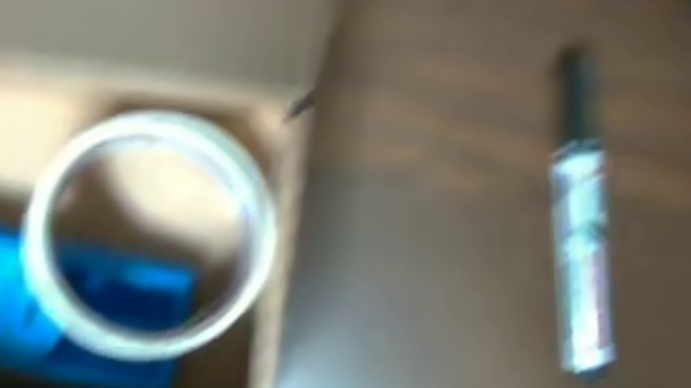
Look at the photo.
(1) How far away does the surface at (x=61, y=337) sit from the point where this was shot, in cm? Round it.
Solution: 26 centimetres.
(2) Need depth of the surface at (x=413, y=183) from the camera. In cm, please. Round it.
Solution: 29 centimetres.
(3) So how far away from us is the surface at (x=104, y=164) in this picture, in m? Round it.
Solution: 0.28 metres.
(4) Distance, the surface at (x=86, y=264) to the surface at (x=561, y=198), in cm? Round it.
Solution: 20 centimetres.
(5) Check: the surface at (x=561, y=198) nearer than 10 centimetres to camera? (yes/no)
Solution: No.
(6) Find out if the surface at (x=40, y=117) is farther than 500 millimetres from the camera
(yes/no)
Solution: No.
